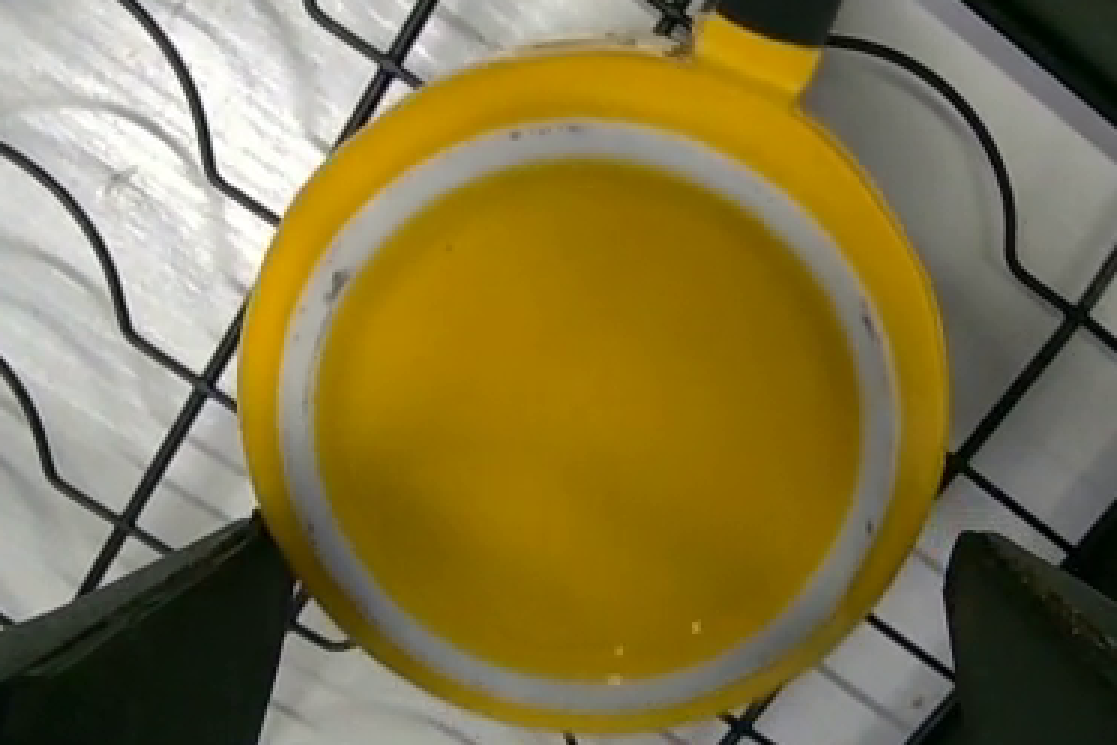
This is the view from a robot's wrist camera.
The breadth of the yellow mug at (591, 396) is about 8 centimetres.
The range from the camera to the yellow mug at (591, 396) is 13 centimetres.
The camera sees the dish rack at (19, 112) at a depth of 23 centimetres.
